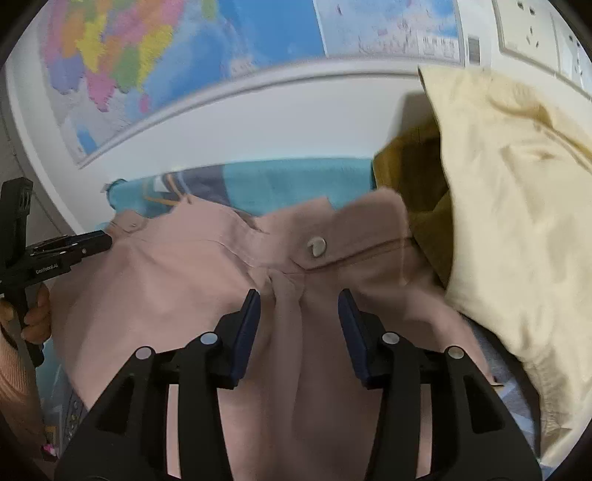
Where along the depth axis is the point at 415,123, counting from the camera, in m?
The distance from the camera to the point at 415,123 is 0.223 metres.
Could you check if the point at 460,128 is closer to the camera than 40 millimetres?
Nope
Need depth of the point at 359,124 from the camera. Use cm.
Relative to the camera, the point at 359,124 sits at a depth of 25.0 centimetres.
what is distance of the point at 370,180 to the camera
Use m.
Seen from the camera, the point at 370,180 lies at a depth of 0.272 metres.
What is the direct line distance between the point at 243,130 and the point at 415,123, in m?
In the real scene, the point at 243,130 and the point at 415,123 are separated by 0.236 metres, point to point.
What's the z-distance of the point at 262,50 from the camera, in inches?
The camera is separated from the point at 262,50 by 8.2 inches.
